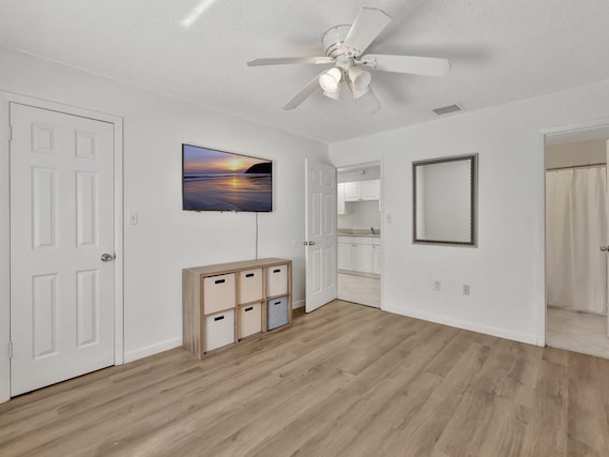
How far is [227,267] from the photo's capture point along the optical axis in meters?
3.06

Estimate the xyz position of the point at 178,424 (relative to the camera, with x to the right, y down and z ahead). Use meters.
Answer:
(-0.77, 1.20, 1.80)

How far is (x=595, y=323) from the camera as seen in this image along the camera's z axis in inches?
131

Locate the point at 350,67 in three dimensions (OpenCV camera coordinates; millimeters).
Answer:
(289, -1002, 1815)

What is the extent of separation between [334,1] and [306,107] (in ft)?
5.00

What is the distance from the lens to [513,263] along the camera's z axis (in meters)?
2.98

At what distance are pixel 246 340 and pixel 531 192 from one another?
128 inches

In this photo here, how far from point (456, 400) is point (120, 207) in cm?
303

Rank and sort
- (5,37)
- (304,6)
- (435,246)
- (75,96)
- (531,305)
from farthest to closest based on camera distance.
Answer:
(435,246), (531,305), (75,96), (5,37), (304,6)

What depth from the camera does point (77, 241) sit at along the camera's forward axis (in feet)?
7.71

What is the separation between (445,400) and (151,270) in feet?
8.65

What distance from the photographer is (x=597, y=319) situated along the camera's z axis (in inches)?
136

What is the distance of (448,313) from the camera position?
3.42 m

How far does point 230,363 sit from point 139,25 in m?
2.58

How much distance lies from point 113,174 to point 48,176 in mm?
424

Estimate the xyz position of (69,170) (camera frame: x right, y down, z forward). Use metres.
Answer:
(-1.83, -0.45, 2.30)

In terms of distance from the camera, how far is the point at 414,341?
2955 millimetres

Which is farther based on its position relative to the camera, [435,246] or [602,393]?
[435,246]

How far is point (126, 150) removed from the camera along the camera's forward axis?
2594mm

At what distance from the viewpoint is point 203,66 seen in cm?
230

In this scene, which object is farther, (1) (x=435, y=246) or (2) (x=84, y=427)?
(1) (x=435, y=246)

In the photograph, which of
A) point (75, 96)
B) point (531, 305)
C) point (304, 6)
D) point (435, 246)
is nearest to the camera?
point (304, 6)

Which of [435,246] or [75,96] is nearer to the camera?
[75,96]
